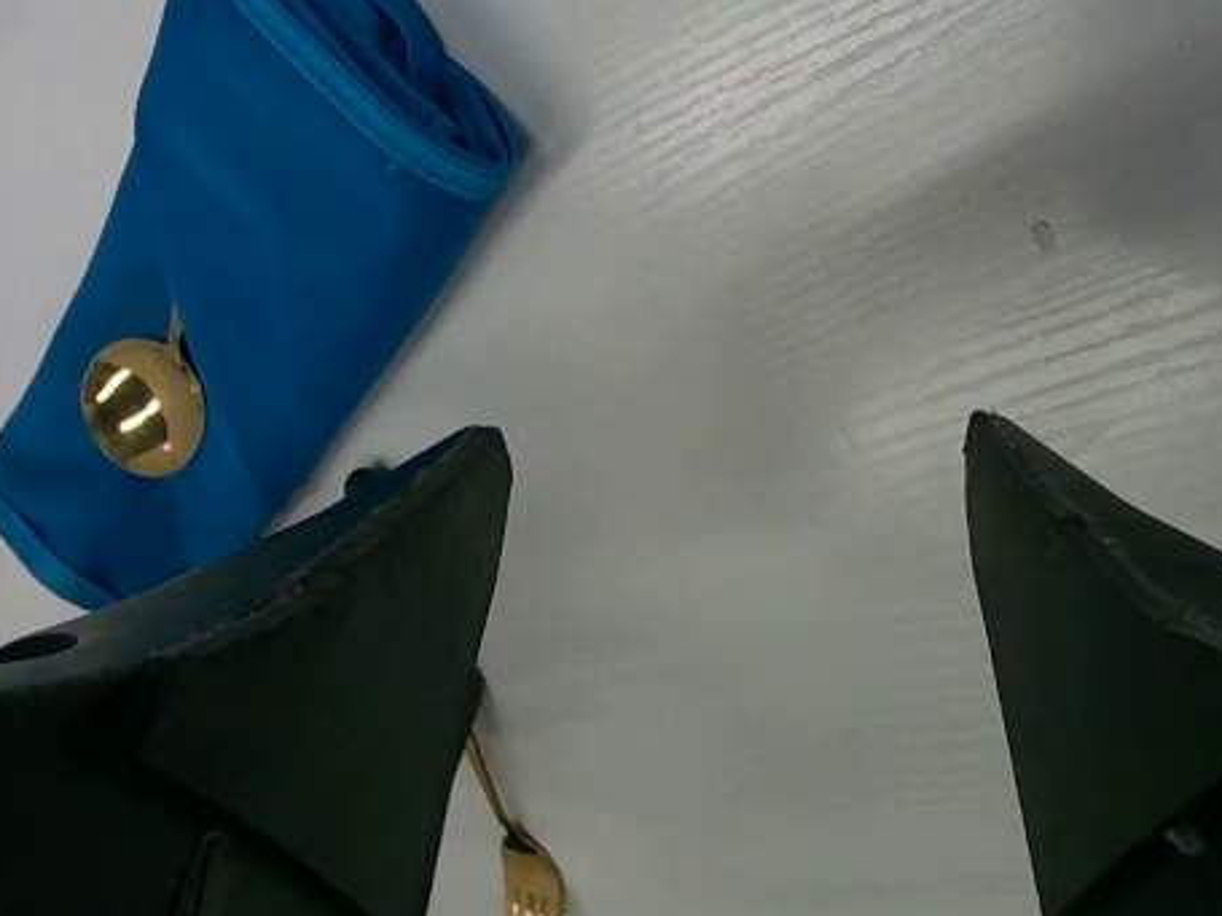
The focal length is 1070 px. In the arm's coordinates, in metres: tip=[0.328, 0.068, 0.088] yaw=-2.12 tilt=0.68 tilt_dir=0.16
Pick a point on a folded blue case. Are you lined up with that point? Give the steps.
Folded blue case: at (243, 192)
Going straight down, the gripper lands at: (902, 293)
Offset right in the image ~ -0.141 m
Offset up in the image ~ 0.011 m
Image right, in the arm's axes = (cos(yaw), sin(yaw)) = (cos(-2.12), sin(-2.12)) = (-0.522, -0.853)
Image up, in the arm's axes = (-sin(yaw), cos(yaw)) = (0.853, -0.522)
Move = offset right * image right + offset up * image up = -0.141 * (-0.522, -0.853) + 0.011 * (0.853, -0.522) = (0.083, 0.115) m
Goal = tip + move = (0.328, 0.068) + (0.083, 0.115) = (0.411, 0.183) m
Length of the move = sqrt(0.083**2 + 0.115**2) = 0.142 m
Lined up (within 0.02 m)? 0.142 >= 0.02, so no
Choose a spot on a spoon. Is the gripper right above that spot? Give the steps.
Spoon: at (138, 404)
Going straight down, the gripper lands at: (902, 293)
Offset right in the image ~ -0.214 m
Offset up in the image ~ -0.059 m
Image right, in the arm's axes = (cos(yaw), sin(yaw)) = (cos(-2.12), sin(-2.12)) = (-0.522, -0.853)
Image up, in the arm's axes = (-sin(yaw), cos(yaw)) = (0.853, -0.522)
Move = offset right * image right + offset up * image up = -0.214 * (-0.522, -0.853) + (-0.059) * (0.853, -0.522) = (0.061, 0.213) m
Goal = tip + move = (0.328, 0.068) + (0.061, 0.213) = (0.389, 0.281) m
Length of the move = sqrt(0.061**2 + 0.213**2) = 0.222 m
Lined up (within 0.02 m)? 0.222 >= 0.02, so no
